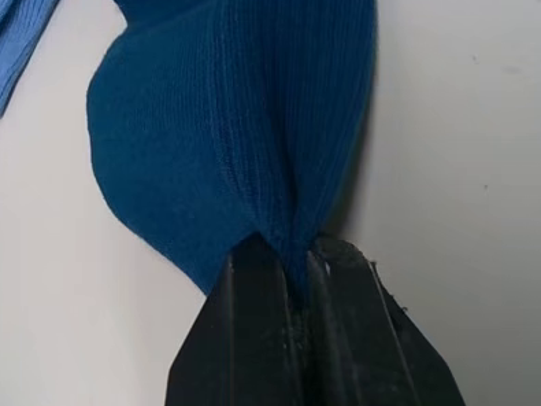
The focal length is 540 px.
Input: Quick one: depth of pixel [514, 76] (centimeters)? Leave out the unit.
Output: 10.0
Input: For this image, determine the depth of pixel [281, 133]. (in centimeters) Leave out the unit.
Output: 10.3
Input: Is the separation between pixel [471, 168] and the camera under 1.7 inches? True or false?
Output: false
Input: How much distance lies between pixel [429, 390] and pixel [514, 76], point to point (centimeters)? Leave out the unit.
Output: 6.3
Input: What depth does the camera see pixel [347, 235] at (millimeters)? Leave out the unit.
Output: 103
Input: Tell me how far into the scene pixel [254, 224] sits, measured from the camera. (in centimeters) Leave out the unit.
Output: 9.3
